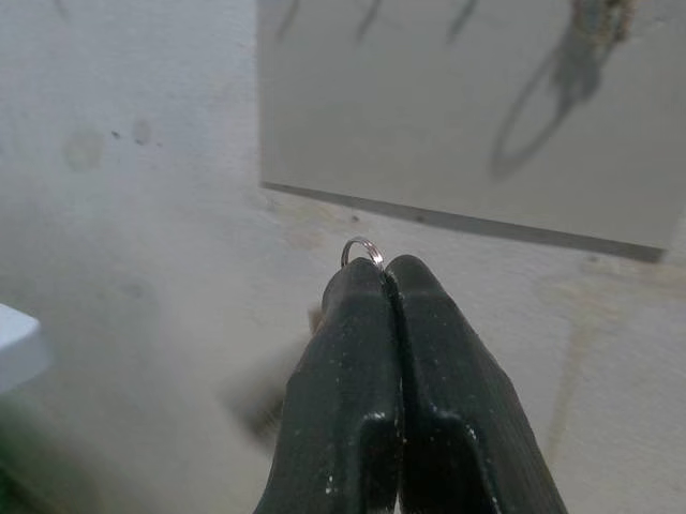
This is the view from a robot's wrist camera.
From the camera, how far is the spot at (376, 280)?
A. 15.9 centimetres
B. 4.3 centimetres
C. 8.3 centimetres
C
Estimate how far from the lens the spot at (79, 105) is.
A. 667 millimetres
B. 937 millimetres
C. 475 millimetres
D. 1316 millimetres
C
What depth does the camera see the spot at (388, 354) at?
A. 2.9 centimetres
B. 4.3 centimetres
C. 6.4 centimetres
C
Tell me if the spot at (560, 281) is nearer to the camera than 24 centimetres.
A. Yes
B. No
B
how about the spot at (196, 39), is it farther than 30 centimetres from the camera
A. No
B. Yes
B
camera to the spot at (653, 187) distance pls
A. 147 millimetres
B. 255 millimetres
B
